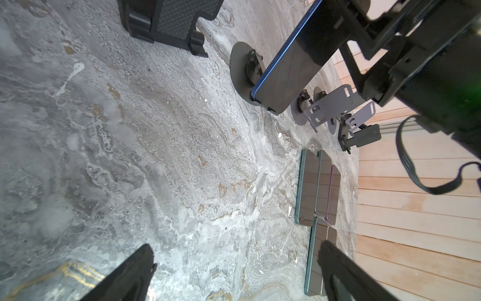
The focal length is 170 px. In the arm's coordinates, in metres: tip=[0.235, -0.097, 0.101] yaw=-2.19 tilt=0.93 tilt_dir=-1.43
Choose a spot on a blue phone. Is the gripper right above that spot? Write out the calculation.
Blue phone: at (319, 33)
Spot straight below the gripper: (170, 220)
Gap right in the image: about 0.103 m
Gap up in the image: about 0.176 m
Image right, in the arm's axes = (cos(yaw), sin(yaw)) = (cos(-2.19), sin(-2.19)) = (-0.580, -0.814)
Image up, in the arm's axes = (-sin(yaw), cos(yaw)) = (0.814, -0.580)
Move = gap right * image right + gap up * image up = 0.103 * (-0.580, -0.814) + 0.176 * (0.814, -0.580) = (0.084, -0.186) m
Target = tip + move = (0.235, -0.097) + (0.084, -0.186) = (0.319, -0.283) m
Distance to move = sqrt(0.084^2 + (-0.186)^2) = 0.204 m
Lined up (within 0.02 m)? 0.204 >= 0.02, so no
